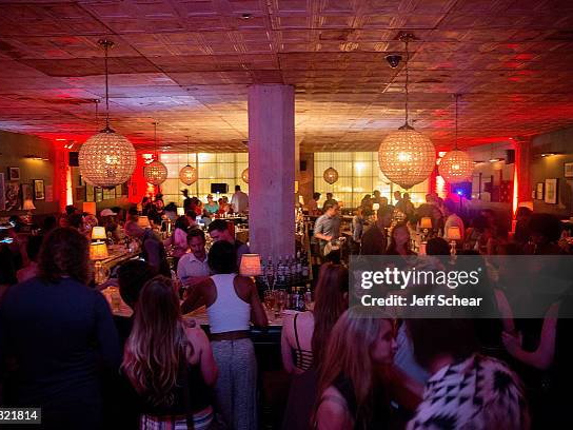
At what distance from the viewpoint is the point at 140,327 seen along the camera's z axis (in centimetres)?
246

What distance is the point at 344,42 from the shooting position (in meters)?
4.30

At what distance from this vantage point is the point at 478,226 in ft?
24.0

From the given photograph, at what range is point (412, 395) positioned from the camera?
248 cm

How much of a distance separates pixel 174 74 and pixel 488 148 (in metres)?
14.3

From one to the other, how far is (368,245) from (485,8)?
9.47 feet

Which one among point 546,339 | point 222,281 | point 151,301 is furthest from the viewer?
point 222,281

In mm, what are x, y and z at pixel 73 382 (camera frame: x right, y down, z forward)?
(-1038, 813, 2443)

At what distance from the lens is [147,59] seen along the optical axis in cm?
485

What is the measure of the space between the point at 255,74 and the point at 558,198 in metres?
9.63

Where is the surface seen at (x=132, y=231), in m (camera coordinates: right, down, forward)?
(-2.16, 0.23, 7.01)

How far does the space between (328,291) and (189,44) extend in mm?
2608

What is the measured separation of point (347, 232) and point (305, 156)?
855 cm

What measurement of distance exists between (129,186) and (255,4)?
18.0m

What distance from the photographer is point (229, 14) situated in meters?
3.54

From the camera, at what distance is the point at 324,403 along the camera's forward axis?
6.15 ft

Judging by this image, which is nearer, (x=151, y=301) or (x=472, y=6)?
(x=151, y=301)

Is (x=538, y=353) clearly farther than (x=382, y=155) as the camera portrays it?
No

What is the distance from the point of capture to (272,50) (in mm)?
4525

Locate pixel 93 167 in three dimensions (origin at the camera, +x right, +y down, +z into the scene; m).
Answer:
(-1.83, -0.45, 4.74)

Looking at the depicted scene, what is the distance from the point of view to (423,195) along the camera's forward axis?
21.5 meters

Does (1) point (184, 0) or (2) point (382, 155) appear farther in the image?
(2) point (382, 155)

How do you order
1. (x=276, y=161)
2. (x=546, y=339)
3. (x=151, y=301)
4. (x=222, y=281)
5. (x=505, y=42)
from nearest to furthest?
(x=151, y=301)
(x=546, y=339)
(x=222, y=281)
(x=505, y=42)
(x=276, y=161)
